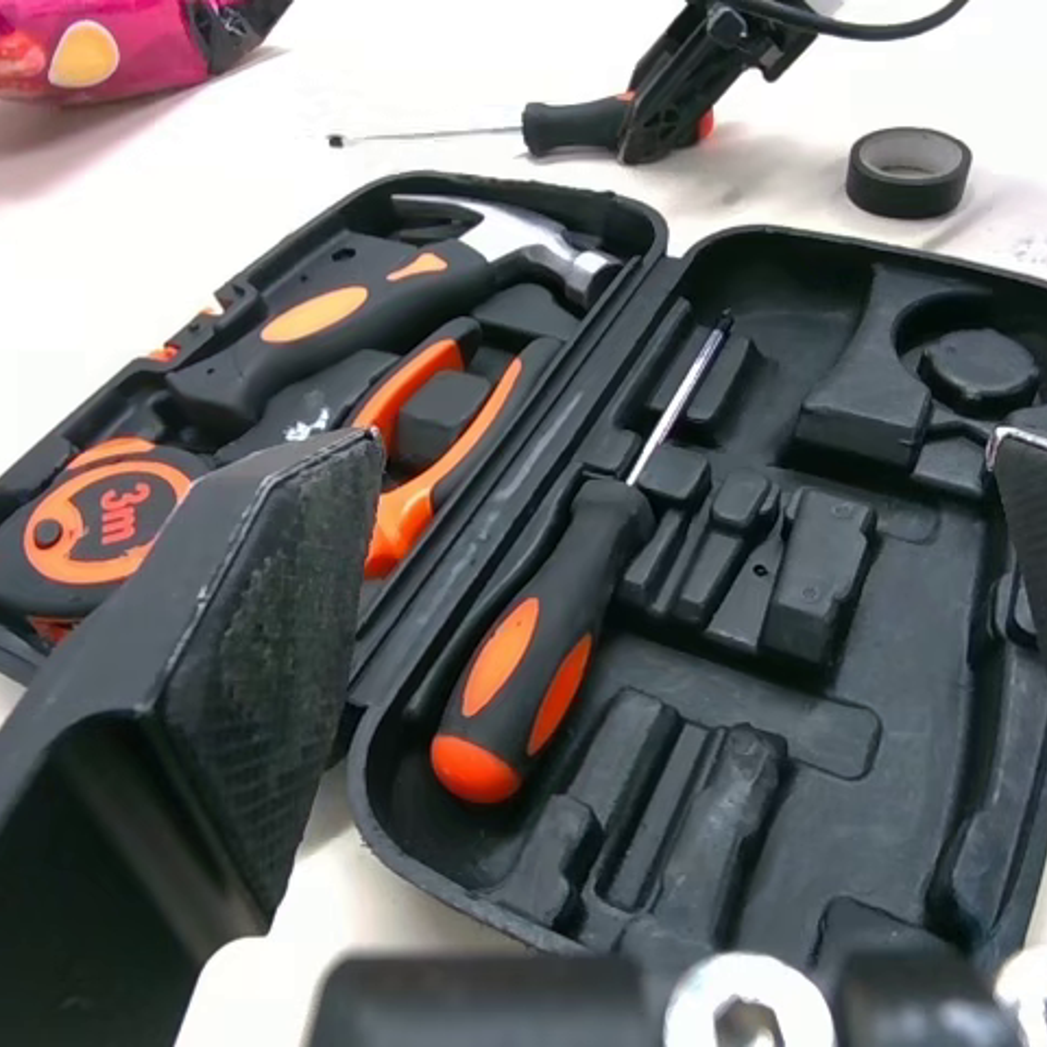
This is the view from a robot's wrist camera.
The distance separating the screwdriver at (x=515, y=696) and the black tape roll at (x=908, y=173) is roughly 300 millimeters.
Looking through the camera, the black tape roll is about 377 millimeters away.
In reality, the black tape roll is 51 millimeters wide.
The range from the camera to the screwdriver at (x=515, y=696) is 202 millimeters.
